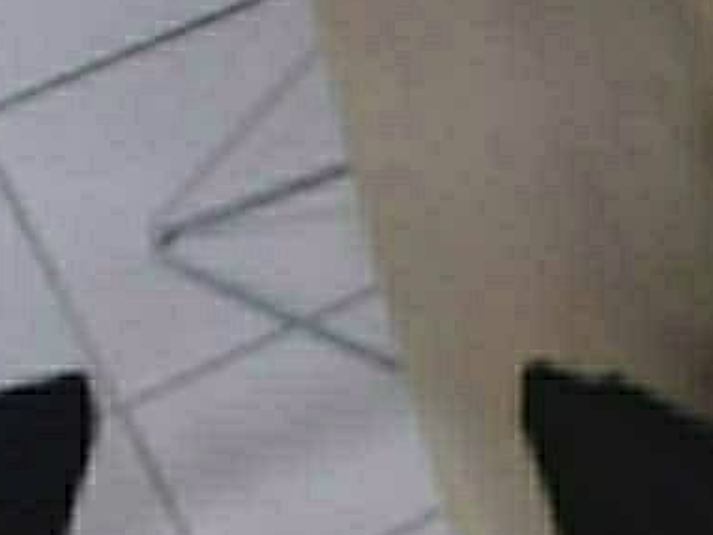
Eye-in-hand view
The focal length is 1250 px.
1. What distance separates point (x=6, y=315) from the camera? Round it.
Estimated at 93 cm.
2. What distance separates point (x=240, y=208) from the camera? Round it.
Estimated at 99 cm.
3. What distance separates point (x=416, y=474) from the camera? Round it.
Estimated at 118 cm.
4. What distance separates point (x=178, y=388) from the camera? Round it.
Estimated at 102 cm.
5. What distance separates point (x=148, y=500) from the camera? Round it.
Estimated at 106 cm.
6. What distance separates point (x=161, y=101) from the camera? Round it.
Estimated at 91 cm.
